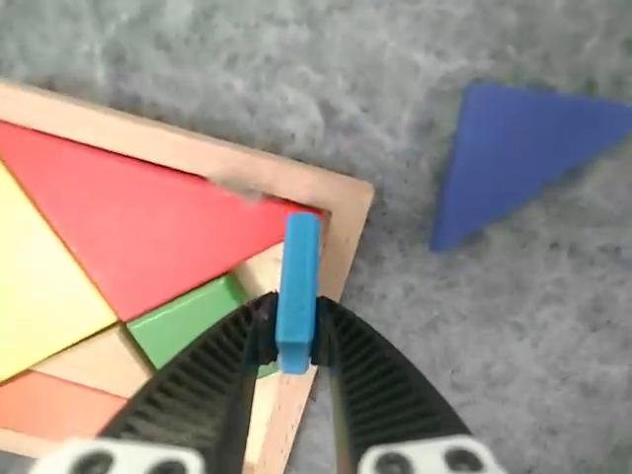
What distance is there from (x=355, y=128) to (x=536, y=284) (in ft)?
0.249

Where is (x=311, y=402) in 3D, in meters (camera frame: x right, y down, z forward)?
(0.000, 0.061, 0.161)

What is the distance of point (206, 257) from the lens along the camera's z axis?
5.30 inches

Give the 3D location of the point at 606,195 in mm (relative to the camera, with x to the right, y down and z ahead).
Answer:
(88, -11, 134)

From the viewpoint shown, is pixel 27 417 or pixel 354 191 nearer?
pixel 354 191

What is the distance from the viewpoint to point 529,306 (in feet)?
0.475

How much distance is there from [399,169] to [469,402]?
0.284 ft

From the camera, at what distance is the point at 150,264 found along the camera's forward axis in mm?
136

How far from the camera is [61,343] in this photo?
14.7 centimetres

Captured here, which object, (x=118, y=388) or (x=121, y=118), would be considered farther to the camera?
(x=118, y=388)

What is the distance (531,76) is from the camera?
0.407 feet

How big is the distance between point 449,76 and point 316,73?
3.7 centimetres

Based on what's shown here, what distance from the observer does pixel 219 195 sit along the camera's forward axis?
0.128m

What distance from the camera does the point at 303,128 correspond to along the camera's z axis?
5.15 inches

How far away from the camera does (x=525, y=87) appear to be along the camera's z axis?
0.410 ft

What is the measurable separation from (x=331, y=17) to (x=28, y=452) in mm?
181

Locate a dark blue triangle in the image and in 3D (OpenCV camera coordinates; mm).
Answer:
(514, 159), at (56, -20, 125)
